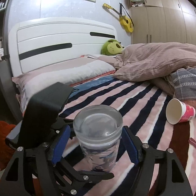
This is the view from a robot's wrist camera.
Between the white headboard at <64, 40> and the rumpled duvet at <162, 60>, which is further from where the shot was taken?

the white headboard

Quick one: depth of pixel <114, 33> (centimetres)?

about 122.0 cm

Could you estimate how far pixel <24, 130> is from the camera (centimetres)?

about 6.2 cm

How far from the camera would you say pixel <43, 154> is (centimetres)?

about 5.7 cm

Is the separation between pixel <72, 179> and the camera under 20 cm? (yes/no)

yes

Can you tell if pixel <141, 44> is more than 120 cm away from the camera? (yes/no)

no

